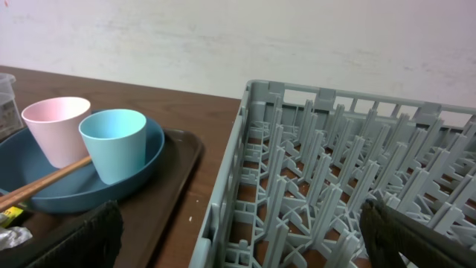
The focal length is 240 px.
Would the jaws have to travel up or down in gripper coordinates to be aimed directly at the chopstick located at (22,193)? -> Down.
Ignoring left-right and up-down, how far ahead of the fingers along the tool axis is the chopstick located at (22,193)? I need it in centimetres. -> Around 11.0 centimetres.
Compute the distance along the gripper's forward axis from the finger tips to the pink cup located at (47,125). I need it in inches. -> Around 7.5 inches.
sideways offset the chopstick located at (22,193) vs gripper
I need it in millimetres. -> 204 millimetres to the left.
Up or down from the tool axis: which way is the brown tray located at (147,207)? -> Down.
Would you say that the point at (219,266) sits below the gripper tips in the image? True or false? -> True.
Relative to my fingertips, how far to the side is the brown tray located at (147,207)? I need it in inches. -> 4.4 inches to the left.
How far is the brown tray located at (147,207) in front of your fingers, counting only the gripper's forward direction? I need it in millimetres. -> Around 163 millimetres.
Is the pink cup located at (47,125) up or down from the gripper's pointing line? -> Down.
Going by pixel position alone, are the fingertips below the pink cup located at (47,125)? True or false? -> True.
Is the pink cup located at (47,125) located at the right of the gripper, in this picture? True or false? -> False.
